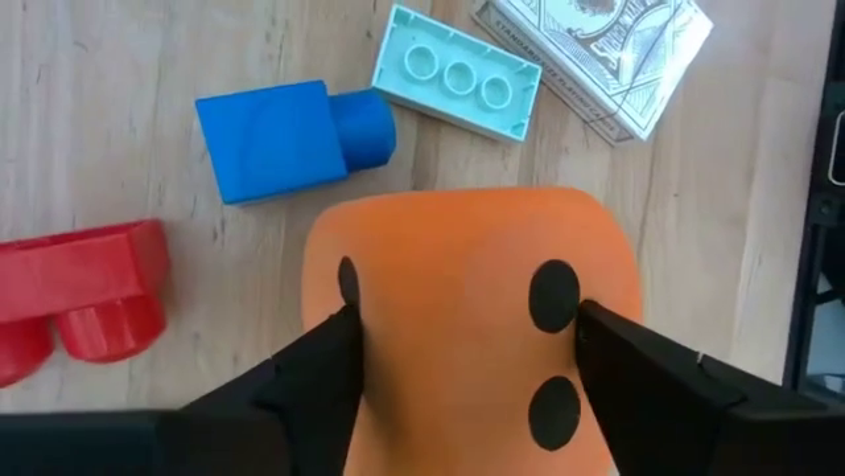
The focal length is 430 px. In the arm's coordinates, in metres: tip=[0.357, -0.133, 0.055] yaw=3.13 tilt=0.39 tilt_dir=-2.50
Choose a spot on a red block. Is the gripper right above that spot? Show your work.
Red block: at (79, 291)
Going straight down, the gripper lands at: (465, 316)
Offset right in the image ≈ -0.097 m
Offset up in the image ≈ 0.005 m
Image right, in the arm's axes = (cos(yaw), sin(yaw)) = (cos(3.13), sin(3.13)) = (-1.000, 0.012)
Image up, in the arm's axes = (-sin(yaw), cos(yaw)) = (-0.012, -1.000)
Move = offset right × image right + offset up × image up = -0.097 × (-1.000, 0.012) + 0.005 × (-0.012, -1.000) = (0.097, -0.006) m
Goal = tip + move = (0.357, -0.133) + (0.097, -0.006) = (0.454, -0.139) m
Distance to move = √(0.097² + (-0.006)²) = 0.097 m
Lined up (within 0.02 m)? 0.097 ≥ 0.02, so no
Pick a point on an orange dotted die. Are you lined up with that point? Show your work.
Orange dotted die: at (461, 265)
Going straight down, the gripper lands at: (465, 316)
Offset right in the image ≈ -0.009 m
Offset up in the image ≈ 0.017 m
Image right, in the arm's axes = (cos(yaw), sin(yaw)) = (cos(3.13), sin(3.13)) = (-1.000, 0.012)
Image up, in the arm's axes = (-sin(yaw), cos(yaw)) = (-0.012, -1.000)
Move = offset right × image right + offset up × image up = -0.009 × (-1.000, 0.012) + 0.017 × (-0.012, -1.000) = (0.009, -0.017) m
Goal = tip + move = (0.357, -0.133) + (0.009, -0.017) = (0.366, -0.150) m
Distance to move = √(0.009² + (-0.017)²) = 0.019 m
Lined up (within 0.02 m)? 0.019 < 0.02, so yes
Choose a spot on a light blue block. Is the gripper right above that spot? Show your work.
Light blue block: at (454, 73)
Going straight down, the gripper lands at: (465, 316)
Offset right in the image ≈ 0.018 m (measured in the arm's xy plane; from this camera angle, the point appears left of the landing spot)
Offset up in the image ≈ 0.075 m
Image right, in the arm's axes = (cos(yaw), sin(yaw)) = (cos(3.13), sin(3.13)) = (-1.000, 0.012)
Image up, in the arm's axes = (-sin(yaw), cos(yaw)) = (-0.012, -1.000)
Move = offset right × image right + offset up × image up = 0.018 × (-1.000, 0.012) + 0.075 × (-0.012, -1.000) = (-0.019, -0.075) m
Goal = tip + move = (0.357, -0.133) + (-0.019, -0.075) = (0.338, -0.208) m
Distance to move = √((-0.019)² + (-0.075)²) = 0.077 m
Lined up (within 0.02 m)? 0.077 ≥ 0.02, so no
